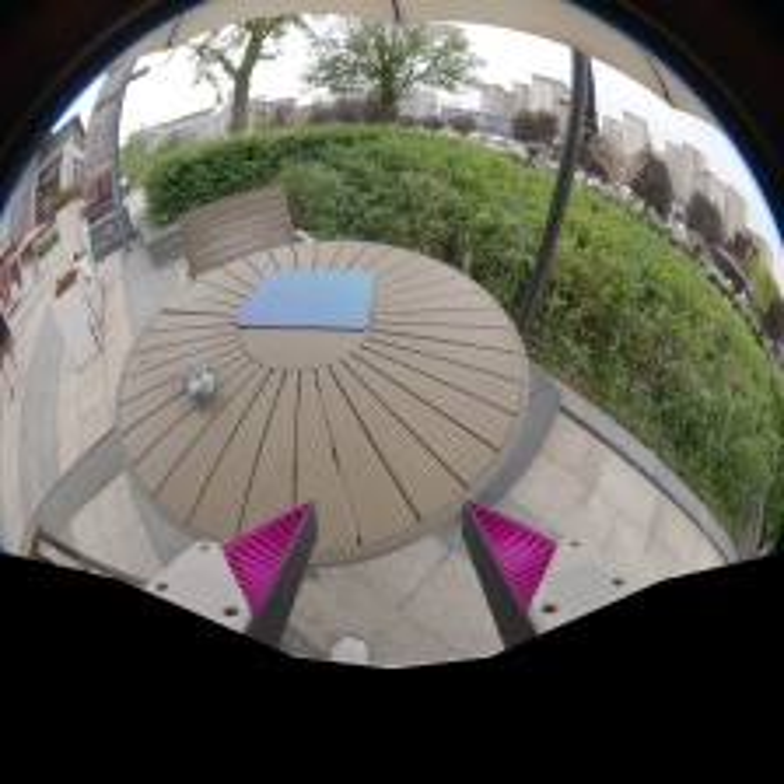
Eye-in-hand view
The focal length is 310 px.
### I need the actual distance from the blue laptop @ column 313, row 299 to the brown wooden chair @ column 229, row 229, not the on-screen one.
The actual distance between the blue laptop @ column 313, row 299 and the brown wooden chair @ column 229, row 229 is close to 80.5 cm.

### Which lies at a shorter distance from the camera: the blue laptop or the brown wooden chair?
Measured from the camera, the closer of the blue laptop and the brown wooden chair is the blue laptop.

